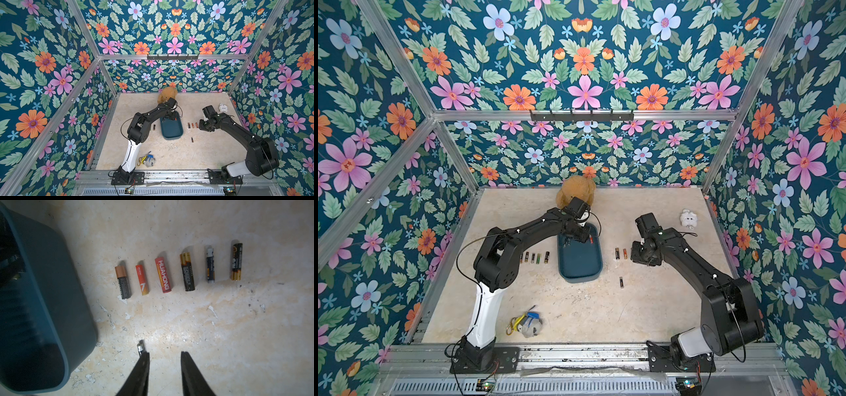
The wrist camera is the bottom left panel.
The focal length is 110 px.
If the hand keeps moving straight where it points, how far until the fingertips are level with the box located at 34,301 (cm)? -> 12.7 centimeters
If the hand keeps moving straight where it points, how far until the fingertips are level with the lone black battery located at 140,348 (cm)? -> 6.6 centimeters
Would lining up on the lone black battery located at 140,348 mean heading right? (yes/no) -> no
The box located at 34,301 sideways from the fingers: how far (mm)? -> left by 256 millimeters
